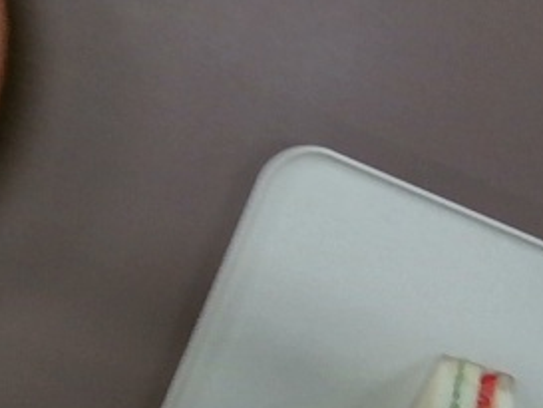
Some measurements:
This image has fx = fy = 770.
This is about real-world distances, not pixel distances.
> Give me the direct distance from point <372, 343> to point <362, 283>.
Approximately 38 millimetres
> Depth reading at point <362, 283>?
Approximately 483 millimetres
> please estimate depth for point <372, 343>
Approximately 486 millimetres
